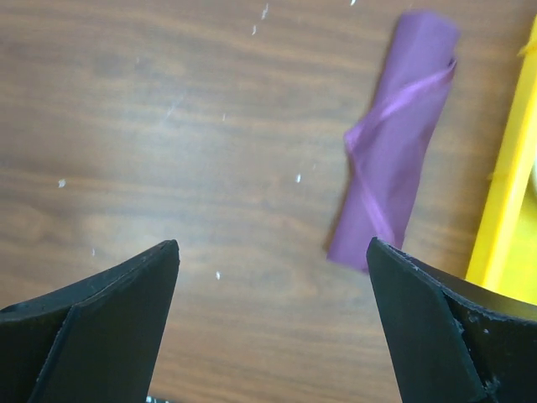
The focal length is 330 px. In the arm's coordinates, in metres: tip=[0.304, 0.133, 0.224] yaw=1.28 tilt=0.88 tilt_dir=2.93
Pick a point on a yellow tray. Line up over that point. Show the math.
Yellow tray: at (502, 266)
Going straight down, the gripper lands at: (293, 222)
Error right in the picture ≈ 0.183 m
Error up in the picture ≈ -0.035 m
Picture right, in the arm's axes = (cos(yaw), sin(yaw)) = (cos(1.28), sin(1.28)) = (0.287, 0.958)
Picture up, in the arm's axes = (-sin(yaw), cos(yaw)) = (-0.958, 0.287)
Move = error right * picture right + error up * picture up = 0.183 * (0.287, 0.958) + (-0.035) * (-0.958, 0.287) = (0.086, 0.165) m
New position = tip + move = (0.304, 0.133) + (0.086, 0.165) = (0.390, 0.298) m
Length of the move = sqrt(0.086^2 + 0.165^2) = 0.186 m
Lined up before the move (within 0.02 m)? 0.186 >= 0.02, so no
